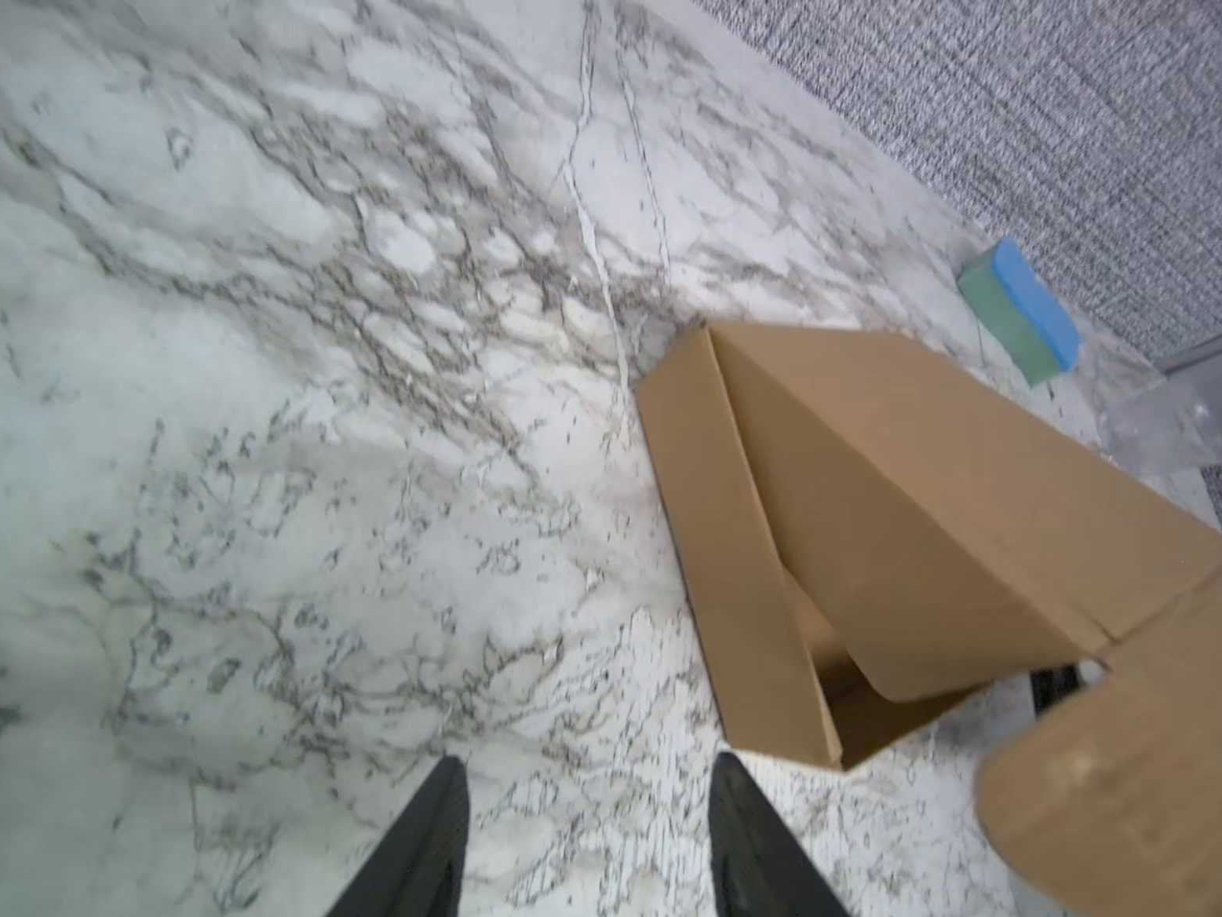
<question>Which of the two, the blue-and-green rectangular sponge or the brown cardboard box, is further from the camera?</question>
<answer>the blue-and-green rectangular sponge</answer>
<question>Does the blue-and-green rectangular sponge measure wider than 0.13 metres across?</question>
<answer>nope</answer>
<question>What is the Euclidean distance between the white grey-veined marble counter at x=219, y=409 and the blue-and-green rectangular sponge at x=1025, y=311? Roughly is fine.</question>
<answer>0.56 metres</answer>
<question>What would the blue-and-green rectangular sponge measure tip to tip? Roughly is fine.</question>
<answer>0.12 metres</answer>
